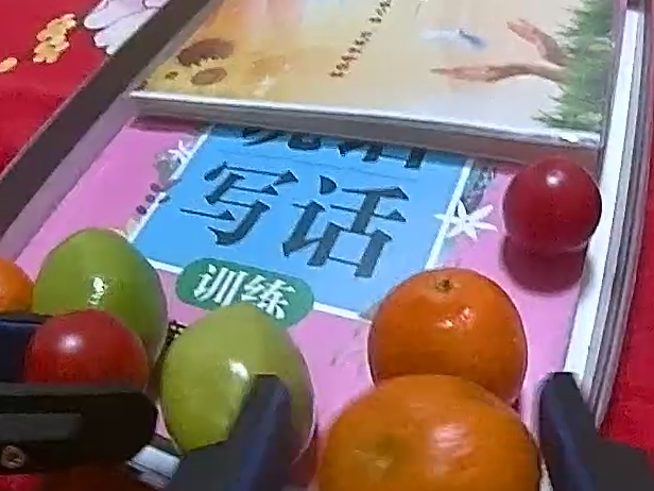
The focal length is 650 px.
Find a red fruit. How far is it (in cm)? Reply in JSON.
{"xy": [553, 204], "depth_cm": 18.9}
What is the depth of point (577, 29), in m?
0.28
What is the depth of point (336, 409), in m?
0.18
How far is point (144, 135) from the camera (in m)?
0.27
